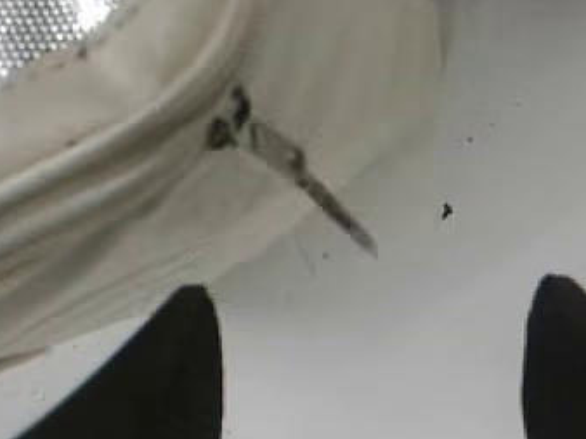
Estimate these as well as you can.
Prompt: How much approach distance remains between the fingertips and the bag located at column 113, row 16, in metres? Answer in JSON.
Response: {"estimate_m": 0.015}

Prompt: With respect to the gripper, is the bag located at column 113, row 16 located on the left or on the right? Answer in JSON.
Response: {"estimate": "left"}

